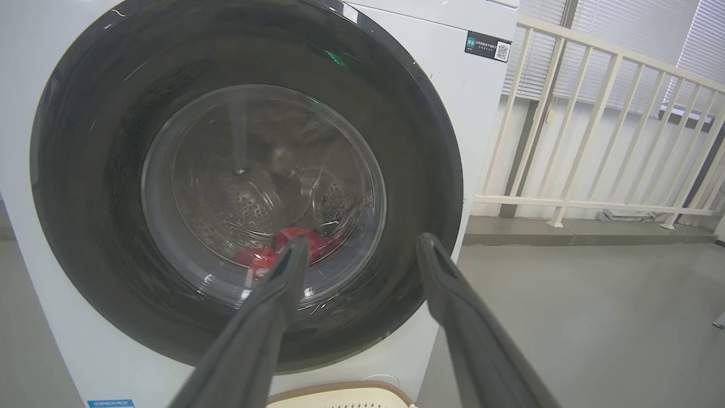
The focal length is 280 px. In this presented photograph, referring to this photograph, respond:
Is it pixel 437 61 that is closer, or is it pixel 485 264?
pixel 437 61

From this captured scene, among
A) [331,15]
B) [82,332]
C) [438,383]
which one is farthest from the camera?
[438,383]

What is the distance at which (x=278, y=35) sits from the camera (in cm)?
25.8

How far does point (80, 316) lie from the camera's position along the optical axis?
34.1 centimetres

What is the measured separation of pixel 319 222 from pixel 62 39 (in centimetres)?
34.9

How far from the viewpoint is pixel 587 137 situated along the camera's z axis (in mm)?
1456

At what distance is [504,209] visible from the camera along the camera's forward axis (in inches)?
66.66

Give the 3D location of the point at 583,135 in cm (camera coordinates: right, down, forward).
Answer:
(120.2, -34.5, 148.7)

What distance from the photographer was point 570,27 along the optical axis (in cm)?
119.9

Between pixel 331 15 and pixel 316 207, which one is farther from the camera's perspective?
pixel 316 207

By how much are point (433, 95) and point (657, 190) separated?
2.321 meters

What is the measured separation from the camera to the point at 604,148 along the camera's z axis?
153.4 centimetres

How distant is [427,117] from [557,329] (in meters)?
0.925

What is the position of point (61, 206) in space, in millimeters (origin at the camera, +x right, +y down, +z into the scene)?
(-297, 8, 262)

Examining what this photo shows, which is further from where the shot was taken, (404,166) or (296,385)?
(296,385)

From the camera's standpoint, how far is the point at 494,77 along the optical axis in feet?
1.177

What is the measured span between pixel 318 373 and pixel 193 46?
49.2cm

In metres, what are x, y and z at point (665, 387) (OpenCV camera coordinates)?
(0.791, 0.494, 0.673)

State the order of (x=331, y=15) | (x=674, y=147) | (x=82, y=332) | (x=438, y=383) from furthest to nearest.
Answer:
(x=674, y=147)
(x=438, y=383)
(x=82, y=332)
(x=331, y=15)

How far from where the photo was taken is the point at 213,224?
412mm

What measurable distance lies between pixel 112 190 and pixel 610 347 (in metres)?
1.224

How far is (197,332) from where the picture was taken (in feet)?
1.170

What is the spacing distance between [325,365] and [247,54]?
1.324ft
